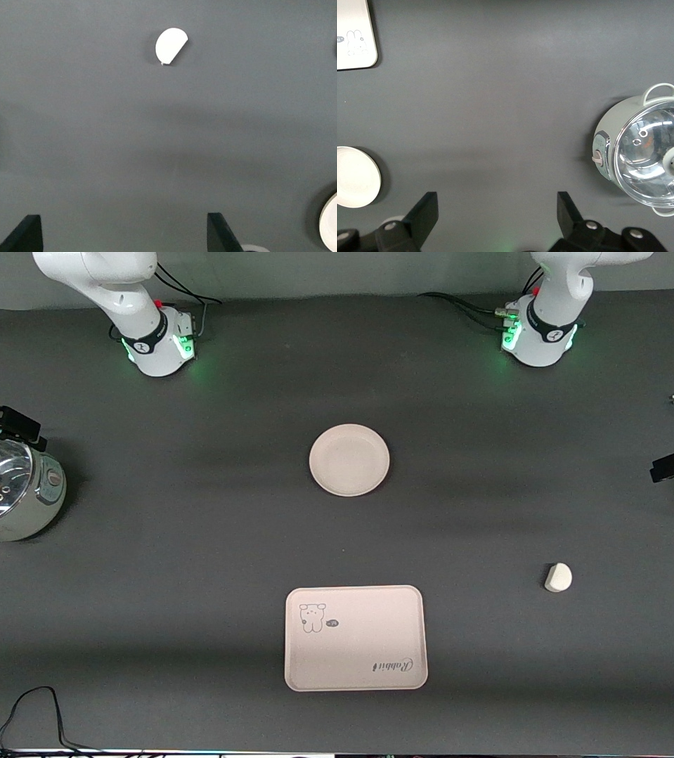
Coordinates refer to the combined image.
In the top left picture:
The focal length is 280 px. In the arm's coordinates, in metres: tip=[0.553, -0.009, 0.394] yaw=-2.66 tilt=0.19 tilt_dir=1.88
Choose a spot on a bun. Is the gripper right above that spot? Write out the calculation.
Bun: pixel (170, 45)
Where the gripper would land: (144, 100)
Error right in the picture ≈ 0.047 m
Error up in the picture ≈ 0.103 m
Picture right, in the arm's axes = (cos(yaw), sin(yaw)) = (cos(-2.66), sin(-2.66)) = (-0.886, -0.463)
Picture up, in the arm's axes = (-sin(yaw), cos(yaw)) = (0.463, -0.886)
Move = error right × picture right + error up × picture up = 0.047 × (-0.886, -0.463) + 0.103 × (0.463, -0.886) = (0.006, -0.113) m
Goal = tip + move = (0.553, -0.009) + (0.006, -0.113) = (0.559, -0.122) m
Length of the move = √(0.006² + (-0.113)²) = 0.113 m
Lined up (within 0.02 m)? 0.113 ≥ 0.02, so no
